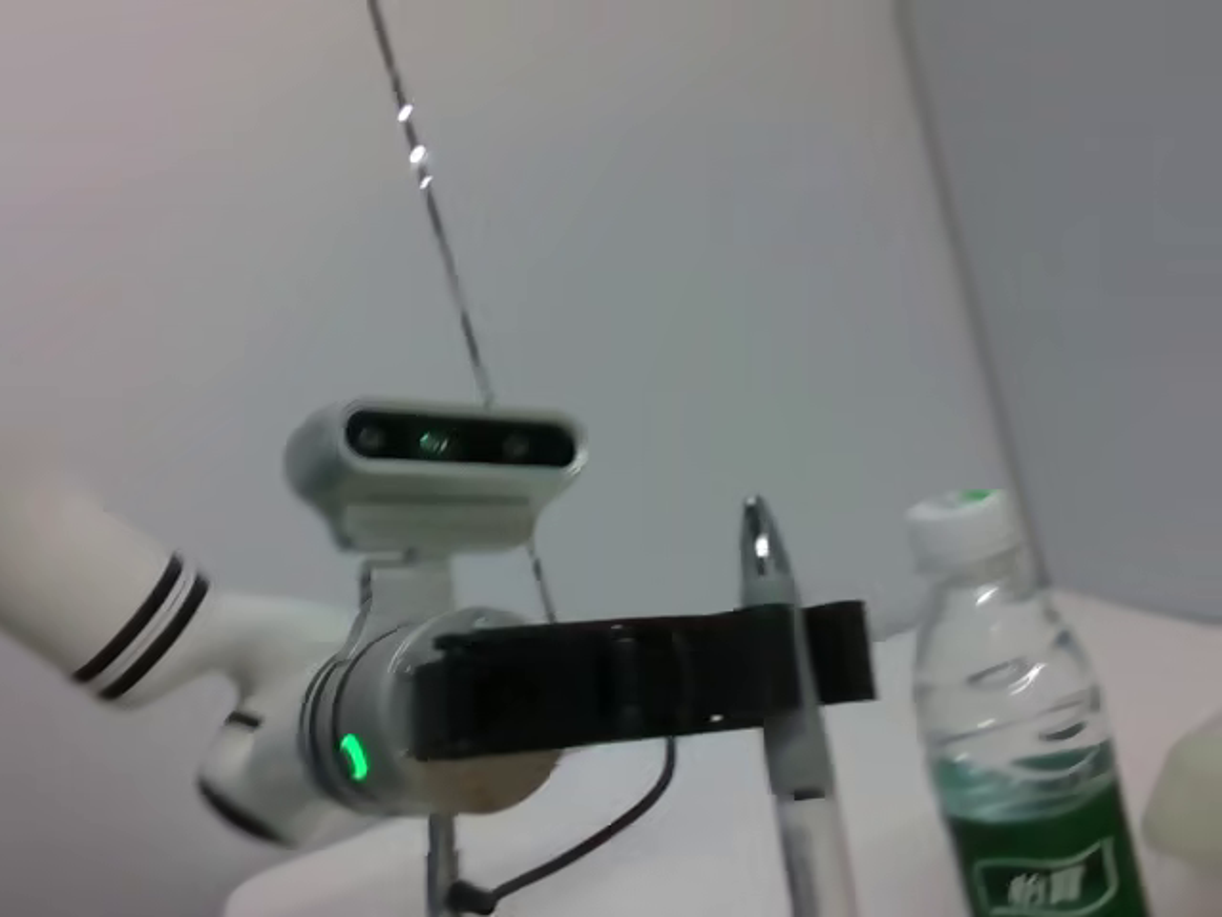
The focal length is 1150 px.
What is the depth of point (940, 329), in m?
0.849
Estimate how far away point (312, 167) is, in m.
0.782
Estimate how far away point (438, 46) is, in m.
0.797
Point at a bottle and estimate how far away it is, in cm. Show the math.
Location: (1020, 755)
Endpoints: (922, 732), (1099, 693)
Size in pixels = √((1099 - 922)² + (732 - 693)²) = 181 px
True size ≈ 5.7 cm
Depth = focal length · true size / size in pixels = 1150 · 5.7 / 181 = 36.2 cm
